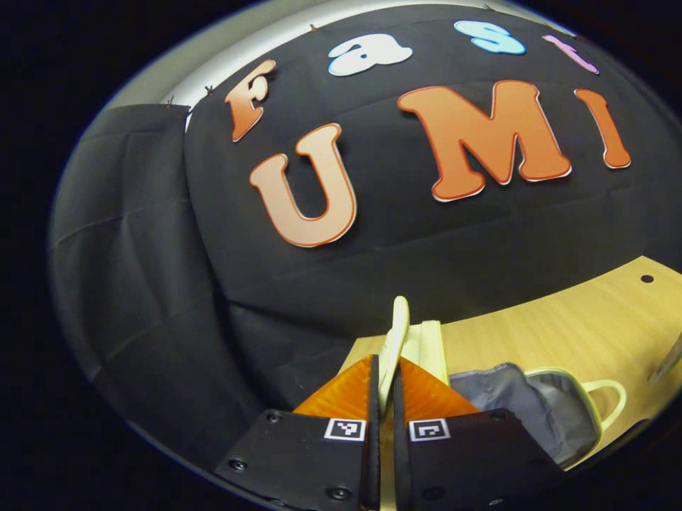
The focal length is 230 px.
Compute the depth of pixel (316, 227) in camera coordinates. approximately 60.4 cm
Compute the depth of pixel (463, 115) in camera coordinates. approximately 37.4 cm
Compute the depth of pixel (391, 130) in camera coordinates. approximately 45.0 cm
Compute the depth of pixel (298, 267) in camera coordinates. approximately 67.0 cm
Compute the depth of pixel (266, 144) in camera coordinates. approximately 57.0 cm
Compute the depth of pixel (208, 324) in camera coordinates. approximately 67.9 cm
